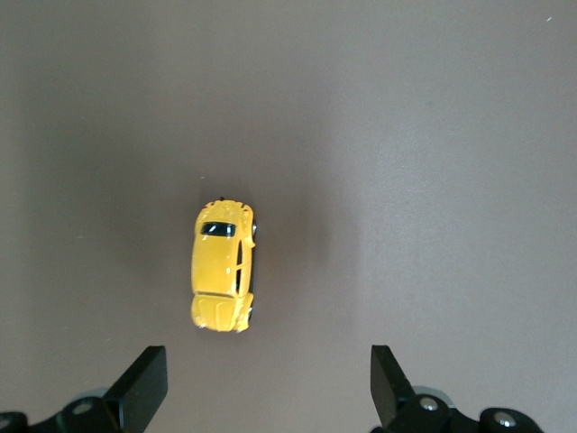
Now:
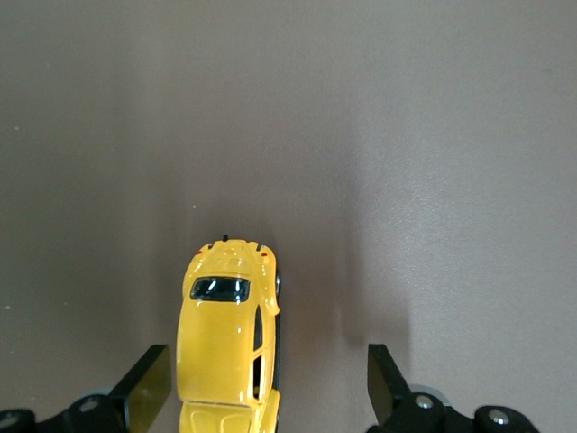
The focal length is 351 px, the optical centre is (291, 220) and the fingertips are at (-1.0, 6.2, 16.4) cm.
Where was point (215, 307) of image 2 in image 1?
[214, 240]
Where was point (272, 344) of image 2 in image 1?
[249, 264]
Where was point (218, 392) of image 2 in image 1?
[215, 287]
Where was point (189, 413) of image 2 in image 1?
[198, 301]
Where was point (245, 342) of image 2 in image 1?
[231, 260]
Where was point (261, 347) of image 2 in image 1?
[241, 264]
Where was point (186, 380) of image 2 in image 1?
[196, 280]
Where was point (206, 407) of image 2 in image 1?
[207, 297]
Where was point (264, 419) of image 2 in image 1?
[242, 307]
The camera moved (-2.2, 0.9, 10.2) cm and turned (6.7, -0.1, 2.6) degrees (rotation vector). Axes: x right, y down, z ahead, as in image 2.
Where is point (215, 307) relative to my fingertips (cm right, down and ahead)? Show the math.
Match in image 1: (214, 240)
Lens distortion: small
Corrected for the turn = (214, 240) rotated by (-6.7, 0.1, -2.6) degrees = (215, 285)
Shift in y = 285 - 307 = -22 px
Pixels from centre = 285 - 220 = 65 px
Depth = (focal length × move down - pixels from centre × move ahead) / shift = (351 × 0.9 - 65 × 10.2) / (-22) = (315.9 - 663) / (-22) = -347.1 / (-22) = 15.8 cm
Right of the camera = (x - centre x) × depth / focal length = (215 - 291) × 15.8 / 351 = -3.4 cm
Down from the camera = (y - centre y) × depth / focal length = (307 - 220) × 15.8 / 351 = 3.9 cm
From the fingertips = (right, down, depth) - fingertips = (-3.4, 3.9, 15.8) - (-1.0, 6.2, 16.4) = (-2.4, -2.3, -0.6) cm
If I closed now, would that point be between the fingertips? no
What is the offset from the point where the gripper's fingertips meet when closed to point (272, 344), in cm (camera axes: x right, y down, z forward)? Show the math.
Match in image 1: (249, 264)
Lens distortion: small
Corrected for the turn = (249, 264) rotated by (-6.7, 0.1, -2.6) degrees = (252, 308)
Shift in y = 308 - 344 = -36 px
Pixels from centre = 308 - 220 = 88 px
Depth = (focal length × move down - pixels from centre × move ahead) / shift = (351 × 0.9 - 88 × 10.2) / (-36) = (315.9 - 897.6) / (-36) = -581.7 / (-36) = 16.2 cm
Right of the camera = (x - centre x) × depth / focal length = (272 - 291) × 16.2 / 351 = -0.9 cm
Down from the camera = (y - centre y) × depth / focal length = (344 - 220) × 16.2 / 351 = 5.7 cm
From the fingertips = (right, down, depth) - fingertips = (-0.9, 5.7, 16.2) - (-1.0, 6.2, 16.4) = (0.1, -0.5, -0.2) cm
If I closed now, would that point be between the fingertips? yes
